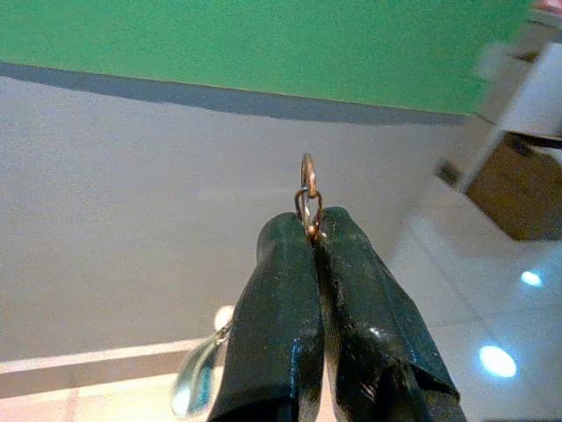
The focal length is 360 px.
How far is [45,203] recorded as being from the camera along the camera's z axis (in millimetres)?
471

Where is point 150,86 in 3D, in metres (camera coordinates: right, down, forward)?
(-0.147, -0.135, 0.405)

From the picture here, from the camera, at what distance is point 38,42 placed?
353 mm

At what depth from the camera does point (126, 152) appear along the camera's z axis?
1.481 feet

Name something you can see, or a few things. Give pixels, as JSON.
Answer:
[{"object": "small key ring", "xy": [307, 188]}, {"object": "silvery key", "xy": [198, 379]}]

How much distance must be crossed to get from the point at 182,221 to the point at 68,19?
292mm

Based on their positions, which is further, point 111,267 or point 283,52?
point 111,267

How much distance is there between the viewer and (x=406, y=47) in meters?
0.46

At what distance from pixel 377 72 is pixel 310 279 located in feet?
1.50

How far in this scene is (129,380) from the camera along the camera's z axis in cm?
78.4

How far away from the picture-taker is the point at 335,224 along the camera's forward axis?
83 mm

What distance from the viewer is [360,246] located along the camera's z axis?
0.08m

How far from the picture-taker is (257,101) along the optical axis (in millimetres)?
449

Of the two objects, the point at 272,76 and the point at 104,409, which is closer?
the point at 272,76

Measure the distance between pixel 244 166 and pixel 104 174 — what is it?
18.3 centimetres

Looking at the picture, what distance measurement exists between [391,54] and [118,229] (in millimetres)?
448

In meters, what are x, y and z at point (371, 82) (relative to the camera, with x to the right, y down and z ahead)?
(0.118, -0.163, 0.473)

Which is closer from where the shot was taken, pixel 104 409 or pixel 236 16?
pixel 236 16
